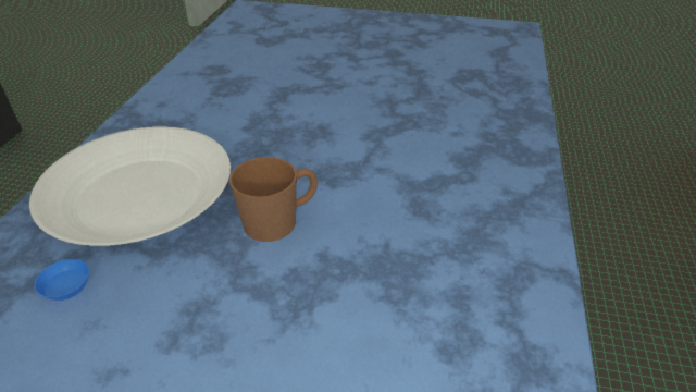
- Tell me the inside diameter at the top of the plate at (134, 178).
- 239 mm
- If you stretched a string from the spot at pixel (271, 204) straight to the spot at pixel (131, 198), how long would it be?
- 224 mm
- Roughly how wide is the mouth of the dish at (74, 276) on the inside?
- 54 mm
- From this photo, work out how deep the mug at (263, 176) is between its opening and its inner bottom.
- 72 mm
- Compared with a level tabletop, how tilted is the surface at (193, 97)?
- 0°
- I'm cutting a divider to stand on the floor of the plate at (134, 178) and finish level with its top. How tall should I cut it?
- 29 mm
